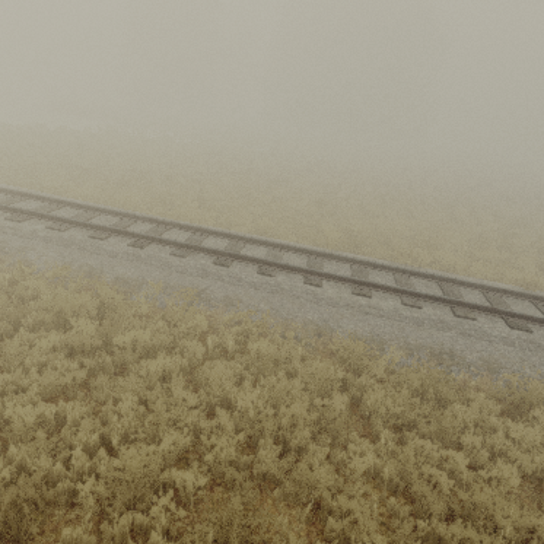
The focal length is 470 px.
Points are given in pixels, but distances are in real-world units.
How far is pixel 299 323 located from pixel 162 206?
8.56 meters

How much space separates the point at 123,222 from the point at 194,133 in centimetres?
3251

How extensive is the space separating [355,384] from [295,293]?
280cm

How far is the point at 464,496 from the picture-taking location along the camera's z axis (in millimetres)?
5892

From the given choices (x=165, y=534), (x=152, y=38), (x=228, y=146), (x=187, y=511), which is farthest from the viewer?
(x=152, y=38)

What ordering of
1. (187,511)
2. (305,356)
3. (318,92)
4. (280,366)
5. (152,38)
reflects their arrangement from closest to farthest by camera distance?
(187,511) < (280,366) < (305,356) < (152,38) < (318,92)

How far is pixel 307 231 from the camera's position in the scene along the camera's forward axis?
619 inches

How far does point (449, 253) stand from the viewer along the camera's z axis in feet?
54.0

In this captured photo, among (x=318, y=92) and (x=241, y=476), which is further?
(x=318, y=92)

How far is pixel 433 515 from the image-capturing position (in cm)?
583

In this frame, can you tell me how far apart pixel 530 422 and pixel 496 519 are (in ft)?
9.86

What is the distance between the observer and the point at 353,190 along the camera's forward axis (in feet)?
86.4

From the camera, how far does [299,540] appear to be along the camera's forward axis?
5286 millimetres

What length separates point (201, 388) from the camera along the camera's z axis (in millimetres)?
7069

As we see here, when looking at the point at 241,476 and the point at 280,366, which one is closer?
the point at 241,476

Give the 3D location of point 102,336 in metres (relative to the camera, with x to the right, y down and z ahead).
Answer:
(-2.94, 1.10, 7.84)

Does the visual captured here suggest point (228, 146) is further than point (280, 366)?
Yes

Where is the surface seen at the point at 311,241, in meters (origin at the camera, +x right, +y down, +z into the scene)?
(1.21, -1.03, 15.38)

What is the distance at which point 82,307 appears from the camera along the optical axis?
27.9 feet

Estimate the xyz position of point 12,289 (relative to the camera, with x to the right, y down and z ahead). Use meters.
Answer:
(-5.23, 0.35, 8.85)

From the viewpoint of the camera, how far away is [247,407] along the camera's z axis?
6.71 m
